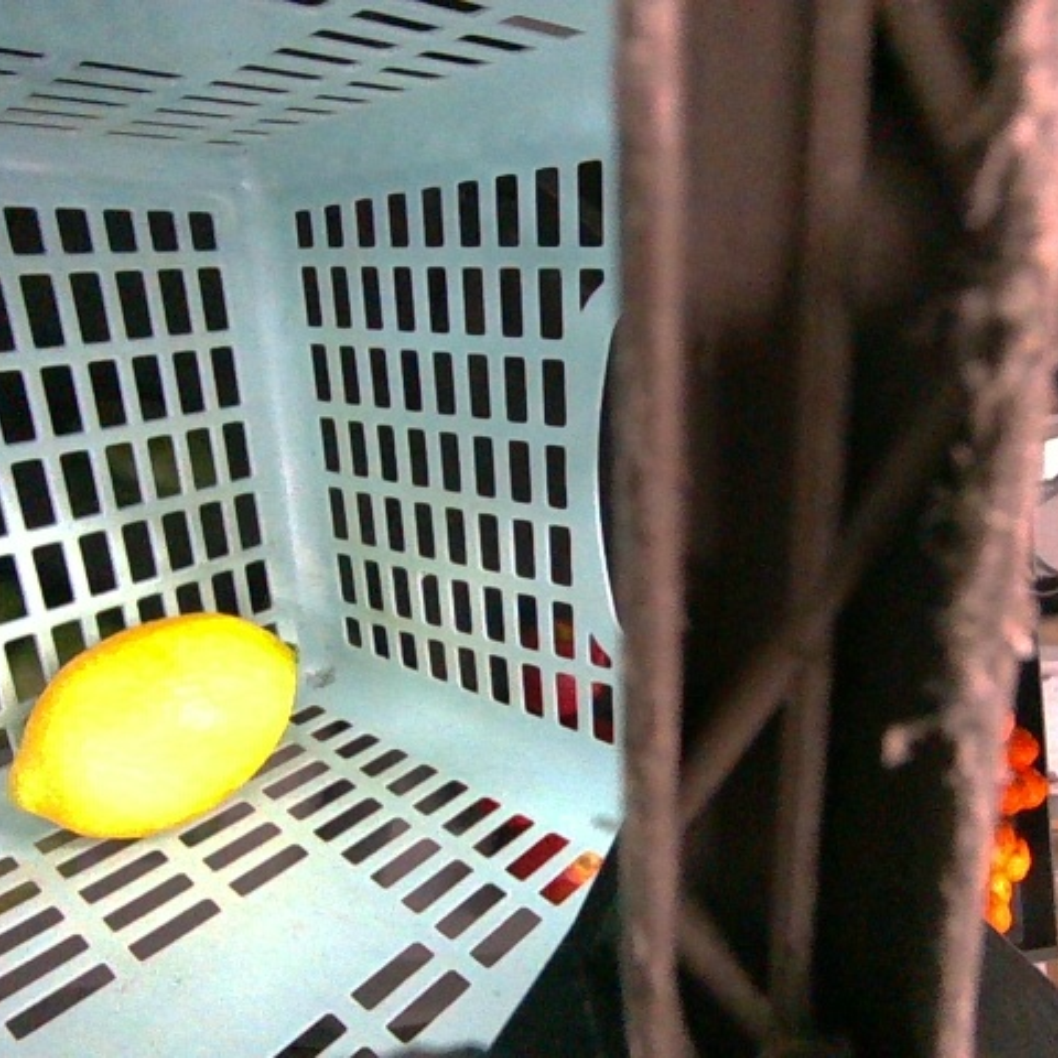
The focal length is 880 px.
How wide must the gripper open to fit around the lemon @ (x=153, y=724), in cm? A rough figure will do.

7 centimeters

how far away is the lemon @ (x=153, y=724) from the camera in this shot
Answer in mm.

264 millimeters

